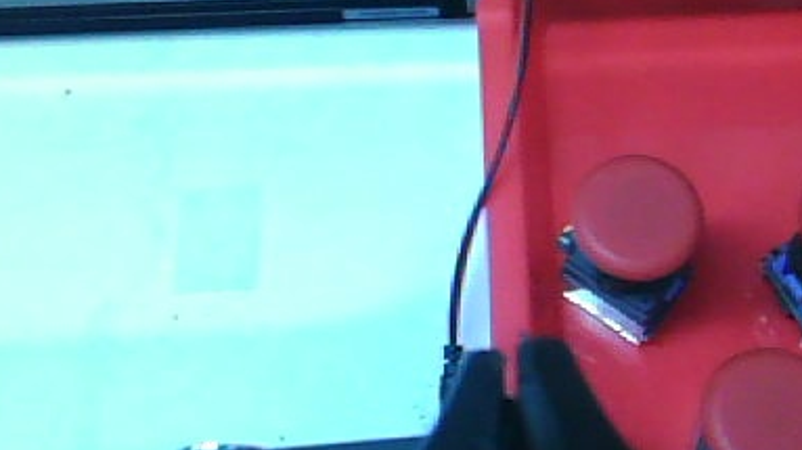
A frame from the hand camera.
(1) Estimate how far from the lens the red button seen at 635,206 is. Round it. Don't use digits.
Solution: Twenty-nine centimetres.
(2) Jaw opening for the red button seen at 635,206? Round it. Don't use digits.
Solution: Four centimetres.
